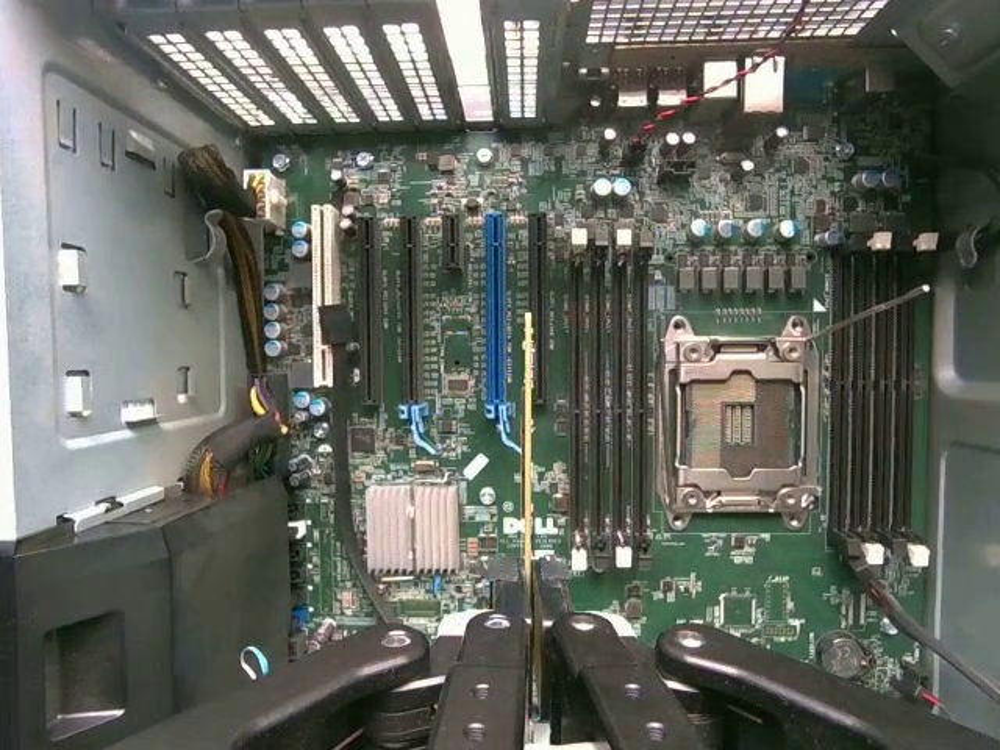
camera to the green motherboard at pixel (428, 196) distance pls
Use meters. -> The green motherboard at pixel (428, 196) sits about 0.300 m away.
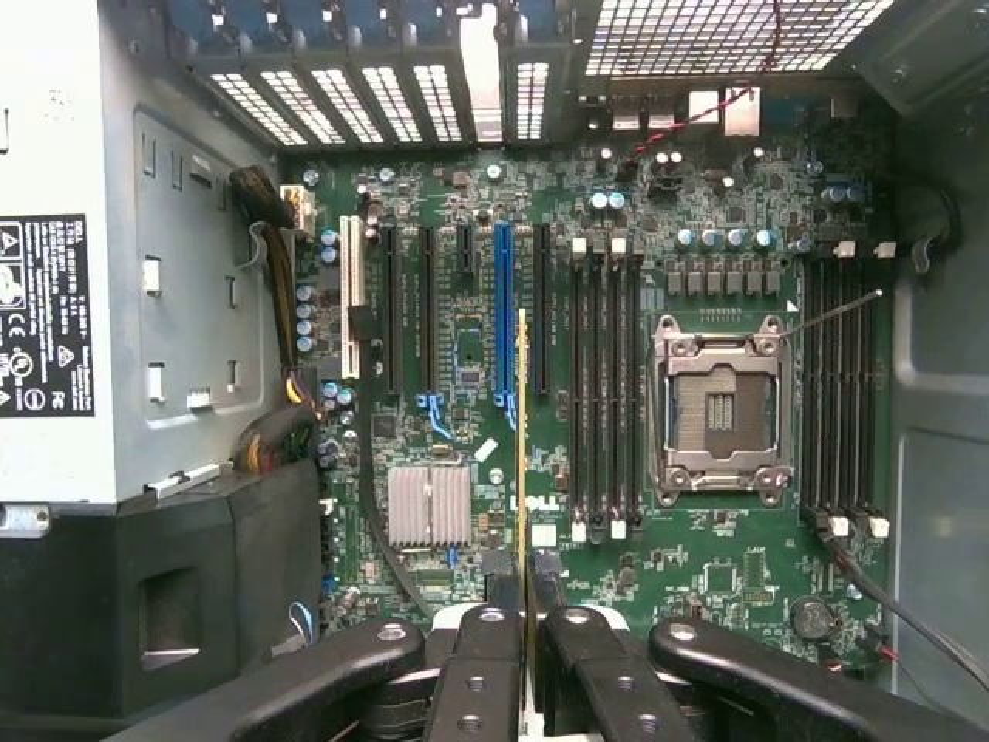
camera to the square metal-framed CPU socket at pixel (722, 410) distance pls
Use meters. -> The square metal-framed CPU socket at pixel (722, 410) sits about 0.326 m away.
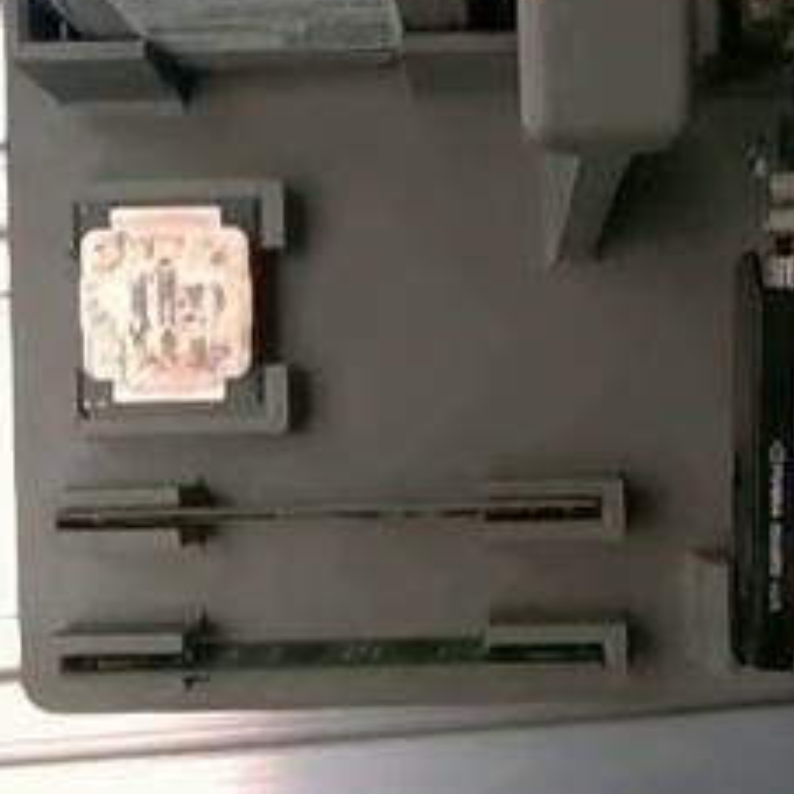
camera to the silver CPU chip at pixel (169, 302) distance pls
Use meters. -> The silver CPU chip at pixel (169, 302) sits about 0.347 m away.
